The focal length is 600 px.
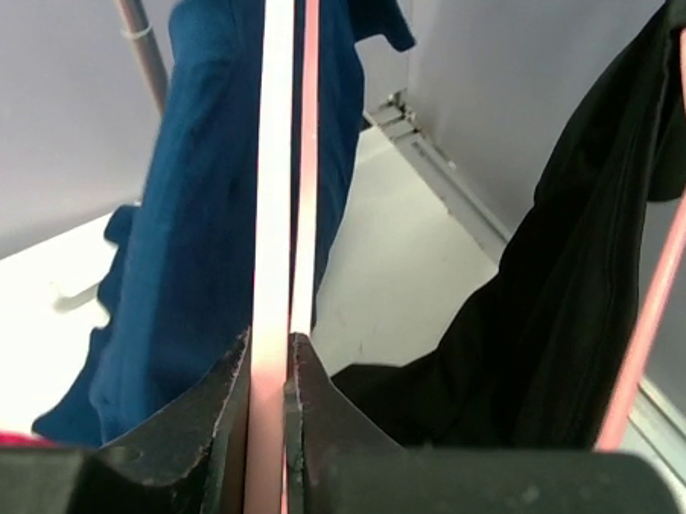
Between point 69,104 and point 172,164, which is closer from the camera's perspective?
point 172,164

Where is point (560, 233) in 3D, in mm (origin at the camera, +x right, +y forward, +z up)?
(145, 412, 15)

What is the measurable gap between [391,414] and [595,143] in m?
0.27

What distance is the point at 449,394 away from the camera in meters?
0.52

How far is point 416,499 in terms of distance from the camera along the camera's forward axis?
0.03 m

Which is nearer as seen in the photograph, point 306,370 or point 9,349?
point 306,370

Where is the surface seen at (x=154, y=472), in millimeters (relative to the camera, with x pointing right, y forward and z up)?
(-21, 65, -24)

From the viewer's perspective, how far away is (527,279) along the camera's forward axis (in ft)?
1.50

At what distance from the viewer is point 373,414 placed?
0.50 meters

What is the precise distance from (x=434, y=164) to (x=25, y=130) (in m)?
0.46

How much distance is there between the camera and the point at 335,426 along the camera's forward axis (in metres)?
0.09

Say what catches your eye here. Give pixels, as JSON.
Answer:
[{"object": "navy shirt", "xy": [215, 198]}, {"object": "black garment", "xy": [572, 289]}]

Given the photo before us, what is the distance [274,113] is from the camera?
14.1 centimetres

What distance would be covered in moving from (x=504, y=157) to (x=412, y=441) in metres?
0.32

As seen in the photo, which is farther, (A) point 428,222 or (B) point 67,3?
(A) point 428,222

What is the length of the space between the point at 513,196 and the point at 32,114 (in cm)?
50.1

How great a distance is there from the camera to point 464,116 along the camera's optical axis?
27.13 inches

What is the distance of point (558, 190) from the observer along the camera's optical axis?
407mm
